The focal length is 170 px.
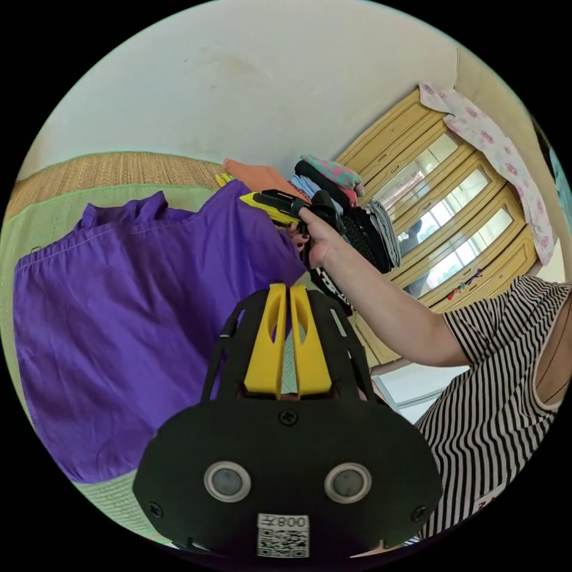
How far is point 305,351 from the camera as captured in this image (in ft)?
0.252

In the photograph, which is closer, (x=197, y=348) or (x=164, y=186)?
(x=197, y=348)

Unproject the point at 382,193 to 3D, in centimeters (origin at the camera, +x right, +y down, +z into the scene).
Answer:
(74.8, -76.6, 106.3)

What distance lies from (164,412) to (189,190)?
1.937 ft

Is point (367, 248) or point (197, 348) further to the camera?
point (367, 248)

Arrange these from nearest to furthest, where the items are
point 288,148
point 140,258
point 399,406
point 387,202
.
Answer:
1. point 140,258
2. point 288,148
3. point 387,202
4. point 399,406

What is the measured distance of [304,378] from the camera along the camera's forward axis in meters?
0.065

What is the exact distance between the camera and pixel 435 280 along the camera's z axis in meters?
1.043

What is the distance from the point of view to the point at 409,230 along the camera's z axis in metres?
1.058

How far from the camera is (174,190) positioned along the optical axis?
1.301 ft

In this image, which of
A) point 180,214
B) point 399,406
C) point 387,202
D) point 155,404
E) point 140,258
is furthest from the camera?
point 399,406

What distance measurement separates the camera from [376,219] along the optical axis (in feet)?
2.637

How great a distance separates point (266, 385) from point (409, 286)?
5.131 feet

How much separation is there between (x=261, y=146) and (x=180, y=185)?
0.584 m

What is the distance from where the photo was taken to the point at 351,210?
2.897 ft

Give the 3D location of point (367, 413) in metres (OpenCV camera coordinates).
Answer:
(0.028, 0.043, 0.046)

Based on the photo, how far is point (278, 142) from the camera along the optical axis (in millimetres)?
757

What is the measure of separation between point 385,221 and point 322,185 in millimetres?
416

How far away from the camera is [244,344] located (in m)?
0.079

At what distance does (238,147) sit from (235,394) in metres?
1.000

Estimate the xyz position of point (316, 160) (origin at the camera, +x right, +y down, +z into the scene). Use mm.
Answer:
(169, -759, 798)

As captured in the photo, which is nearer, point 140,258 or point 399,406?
point 140,258

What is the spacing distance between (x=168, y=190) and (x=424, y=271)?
1.638 m
